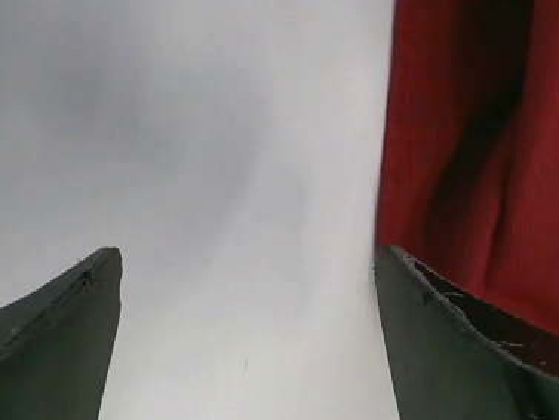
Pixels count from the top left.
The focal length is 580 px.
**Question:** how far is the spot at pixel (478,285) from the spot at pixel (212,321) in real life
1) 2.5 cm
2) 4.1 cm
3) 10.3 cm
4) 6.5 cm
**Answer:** 3

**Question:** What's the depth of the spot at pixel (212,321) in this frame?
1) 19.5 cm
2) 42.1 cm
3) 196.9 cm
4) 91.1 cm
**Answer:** 1

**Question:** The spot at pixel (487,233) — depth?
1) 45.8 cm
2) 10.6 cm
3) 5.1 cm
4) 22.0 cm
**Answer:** 4

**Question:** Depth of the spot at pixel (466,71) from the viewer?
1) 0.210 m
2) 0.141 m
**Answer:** 1

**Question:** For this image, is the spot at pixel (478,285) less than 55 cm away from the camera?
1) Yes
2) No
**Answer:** 1

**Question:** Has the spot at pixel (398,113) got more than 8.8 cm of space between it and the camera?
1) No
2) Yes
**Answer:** 2

